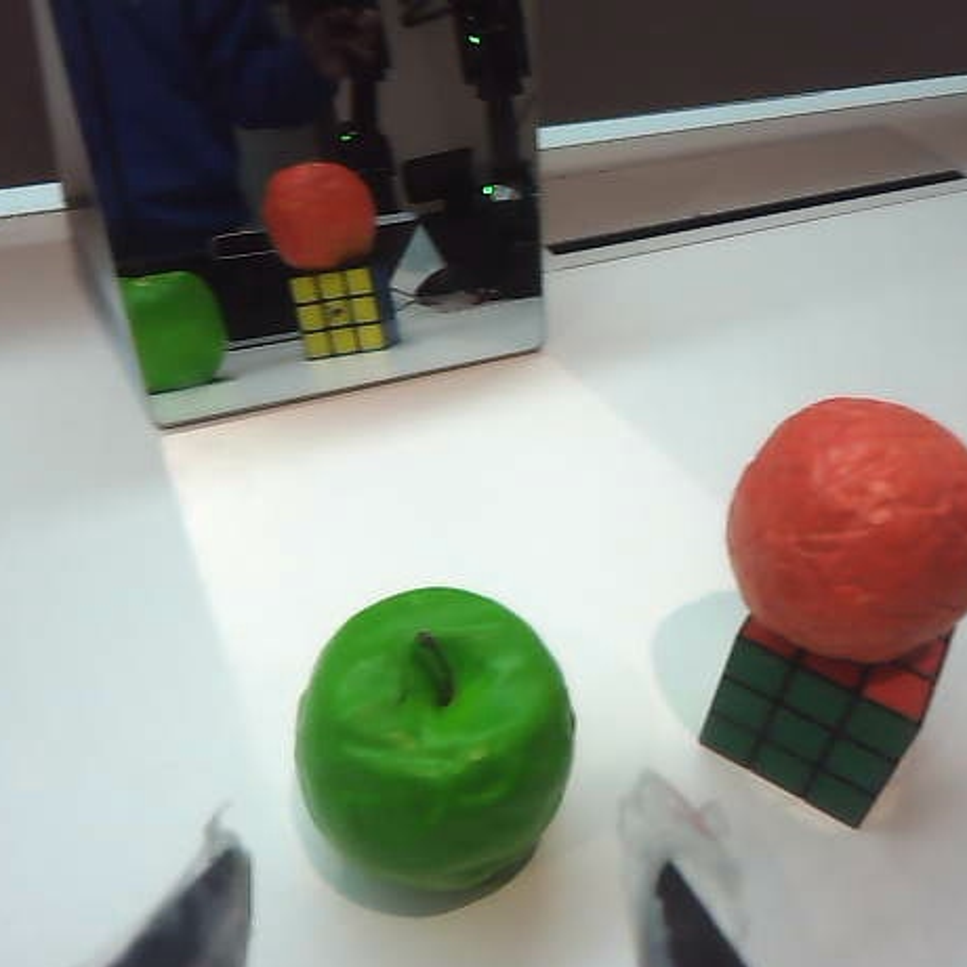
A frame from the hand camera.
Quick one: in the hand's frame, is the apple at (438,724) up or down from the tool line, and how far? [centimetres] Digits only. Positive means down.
9.1
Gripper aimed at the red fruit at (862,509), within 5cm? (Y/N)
N
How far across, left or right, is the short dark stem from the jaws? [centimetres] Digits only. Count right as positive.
-1.8
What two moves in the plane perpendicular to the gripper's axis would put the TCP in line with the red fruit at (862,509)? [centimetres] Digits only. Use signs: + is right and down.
[9.2, 4.0]
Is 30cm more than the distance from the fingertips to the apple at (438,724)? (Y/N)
Y
